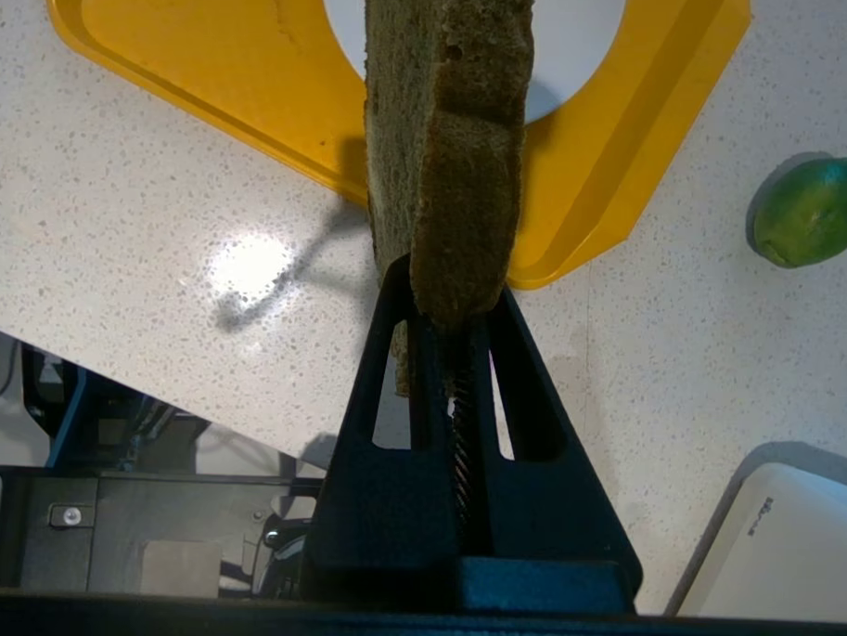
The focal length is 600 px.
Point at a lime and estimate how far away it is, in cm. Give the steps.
Position in the image: (815, 210)
Edge pixels: (786, 173), (839, 252)
Span in the image = √((839 - 786)² + (252 - 173)²) = 95 px
Real span ≈ 6.5 cm
Distance = focal length × real span / span in the image = 600 × 6.5 / 95 = 41.1 cm
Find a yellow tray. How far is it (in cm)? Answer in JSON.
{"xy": [214, 35], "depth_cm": 39.3}
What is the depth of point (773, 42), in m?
0.432
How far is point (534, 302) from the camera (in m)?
0.452
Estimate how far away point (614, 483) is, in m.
0.489
